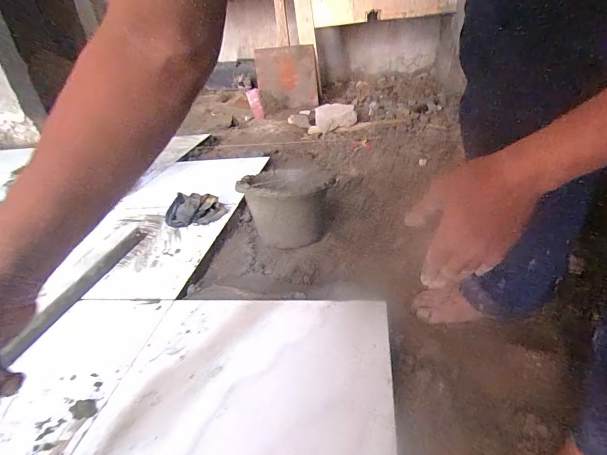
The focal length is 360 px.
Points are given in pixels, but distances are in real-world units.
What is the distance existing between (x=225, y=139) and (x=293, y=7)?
1244 millimetres

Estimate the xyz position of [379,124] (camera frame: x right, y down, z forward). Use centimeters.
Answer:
(41.4, -56.0, 189.6)

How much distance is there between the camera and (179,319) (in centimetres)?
65.6

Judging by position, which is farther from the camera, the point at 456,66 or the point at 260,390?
the point at 456,66

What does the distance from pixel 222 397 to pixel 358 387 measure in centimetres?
18.7

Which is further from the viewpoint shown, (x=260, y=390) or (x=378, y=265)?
(x=378, y=265)

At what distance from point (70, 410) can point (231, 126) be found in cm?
184.1

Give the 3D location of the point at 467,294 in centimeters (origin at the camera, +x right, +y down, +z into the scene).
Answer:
(29.3, 12.0, 62.8)

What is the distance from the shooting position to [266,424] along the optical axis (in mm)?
464

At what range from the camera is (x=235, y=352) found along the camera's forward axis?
1.874 feet

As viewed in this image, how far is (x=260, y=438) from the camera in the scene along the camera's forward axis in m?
0.448

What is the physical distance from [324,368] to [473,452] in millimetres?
209

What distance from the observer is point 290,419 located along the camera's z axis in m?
0.462

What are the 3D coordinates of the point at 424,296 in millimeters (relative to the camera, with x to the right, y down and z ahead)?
(232, 133, 679)

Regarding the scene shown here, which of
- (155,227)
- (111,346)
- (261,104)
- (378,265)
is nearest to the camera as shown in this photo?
(111,346)

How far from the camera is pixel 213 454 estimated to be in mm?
442

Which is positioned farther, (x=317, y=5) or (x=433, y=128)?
(x=317, y=5)

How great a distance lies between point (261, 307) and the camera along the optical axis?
0.652 metres

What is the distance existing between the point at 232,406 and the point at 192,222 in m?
0.585

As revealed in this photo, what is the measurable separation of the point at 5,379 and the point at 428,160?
1.350 metres

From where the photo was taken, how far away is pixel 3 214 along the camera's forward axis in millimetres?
267

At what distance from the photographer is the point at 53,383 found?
0.569 m

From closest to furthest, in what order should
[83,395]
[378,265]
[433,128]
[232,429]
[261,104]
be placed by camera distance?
[232,429] → [83,395] → [378,265] → [433,128] → [261,104]
